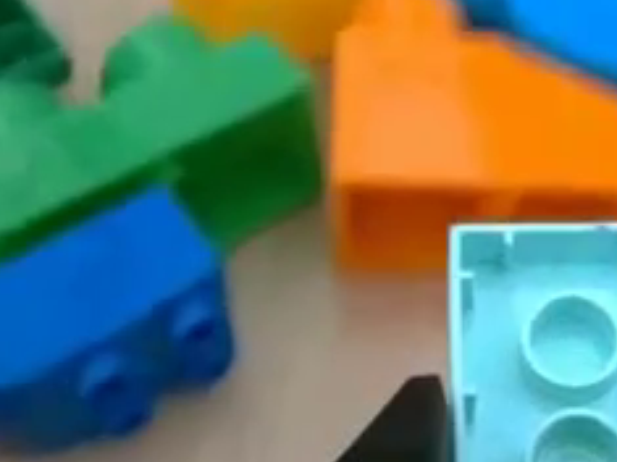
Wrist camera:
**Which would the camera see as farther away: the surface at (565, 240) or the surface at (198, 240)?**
The surface at (198, 240).

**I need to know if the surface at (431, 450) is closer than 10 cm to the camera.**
Yes.

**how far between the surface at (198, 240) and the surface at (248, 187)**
3.0 cm.

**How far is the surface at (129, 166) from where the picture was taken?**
15.4 cm.

